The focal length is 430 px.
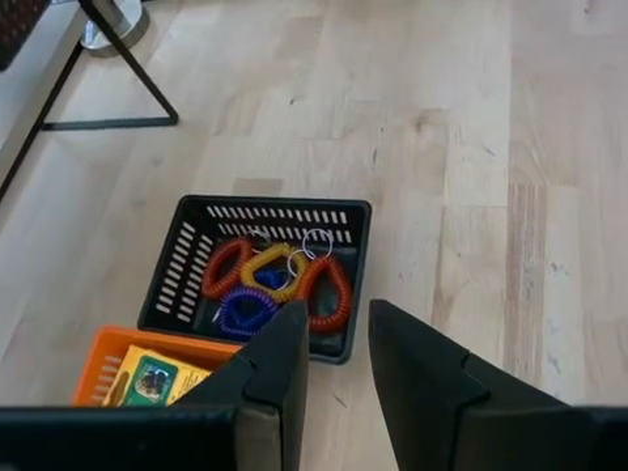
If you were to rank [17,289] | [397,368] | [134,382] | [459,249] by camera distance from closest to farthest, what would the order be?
[397,368]
[134,382]
[459,249]
[17,289]

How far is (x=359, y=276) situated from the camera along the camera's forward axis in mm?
284

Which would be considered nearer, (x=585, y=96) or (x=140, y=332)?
(x=140, y=332)

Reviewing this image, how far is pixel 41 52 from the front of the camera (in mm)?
316

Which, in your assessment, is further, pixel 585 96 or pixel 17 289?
pixel 17 289

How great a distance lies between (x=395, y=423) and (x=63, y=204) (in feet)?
1.544

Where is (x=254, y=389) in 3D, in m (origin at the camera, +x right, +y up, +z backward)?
(-0.009, -0.023, -0.062)

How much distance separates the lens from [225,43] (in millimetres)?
498

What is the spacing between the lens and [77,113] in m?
0.512

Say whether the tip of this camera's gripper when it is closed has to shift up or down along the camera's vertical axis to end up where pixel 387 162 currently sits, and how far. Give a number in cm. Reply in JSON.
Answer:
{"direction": "up", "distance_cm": 8.3}

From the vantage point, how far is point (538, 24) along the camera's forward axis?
39.6 centimetres

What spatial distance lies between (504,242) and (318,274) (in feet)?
0.455

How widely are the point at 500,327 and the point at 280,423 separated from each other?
26.8 cm

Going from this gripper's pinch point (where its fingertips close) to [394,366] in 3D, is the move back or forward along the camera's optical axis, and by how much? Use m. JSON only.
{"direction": "back", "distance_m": 0.025}

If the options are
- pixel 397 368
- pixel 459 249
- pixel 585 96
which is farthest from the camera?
pixel 585 96

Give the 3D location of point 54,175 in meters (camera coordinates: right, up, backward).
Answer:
(-0.300, 0.069, -0.474)

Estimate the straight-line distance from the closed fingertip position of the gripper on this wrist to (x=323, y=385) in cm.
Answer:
21.2

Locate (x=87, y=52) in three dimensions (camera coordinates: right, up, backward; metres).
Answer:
(-0.311, 0.250, -0.565)

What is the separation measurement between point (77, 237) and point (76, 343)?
113 millimetres

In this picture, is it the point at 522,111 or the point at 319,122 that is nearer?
the point at 522,111

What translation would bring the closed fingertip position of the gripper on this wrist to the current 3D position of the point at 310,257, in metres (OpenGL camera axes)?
(-0.008, 0.003, -0.227)

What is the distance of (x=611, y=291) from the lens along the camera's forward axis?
0.934 ft

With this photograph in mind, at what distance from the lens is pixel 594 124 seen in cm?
33.9

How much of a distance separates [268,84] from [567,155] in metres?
0.287

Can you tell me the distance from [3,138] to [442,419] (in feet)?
1.089

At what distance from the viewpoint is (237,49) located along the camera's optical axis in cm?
48.7

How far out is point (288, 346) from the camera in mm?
78
